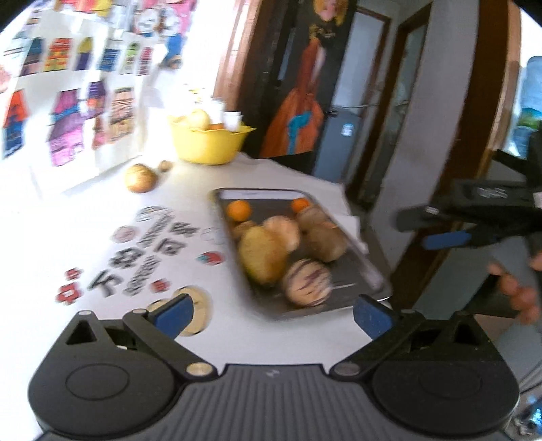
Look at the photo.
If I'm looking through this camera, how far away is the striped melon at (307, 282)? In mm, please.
242
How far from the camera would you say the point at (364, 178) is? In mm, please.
2405
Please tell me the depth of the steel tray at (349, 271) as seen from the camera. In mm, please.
335
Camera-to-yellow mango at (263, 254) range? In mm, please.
262
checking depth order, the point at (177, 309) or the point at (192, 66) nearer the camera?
point at (177, 309)
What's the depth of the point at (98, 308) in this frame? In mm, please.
189
